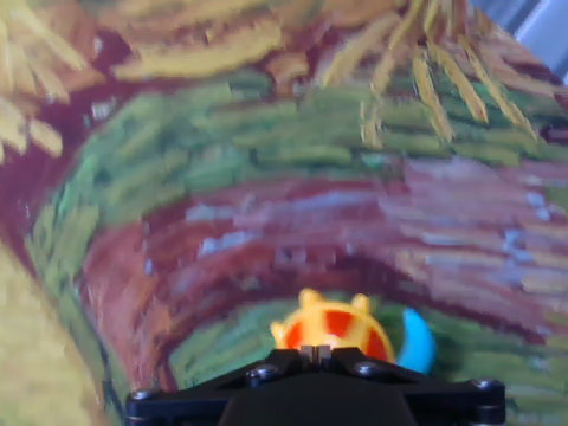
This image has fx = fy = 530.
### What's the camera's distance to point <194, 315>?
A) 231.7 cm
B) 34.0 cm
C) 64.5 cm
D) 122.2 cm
B

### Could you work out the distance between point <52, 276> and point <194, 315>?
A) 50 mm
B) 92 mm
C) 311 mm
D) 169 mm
B

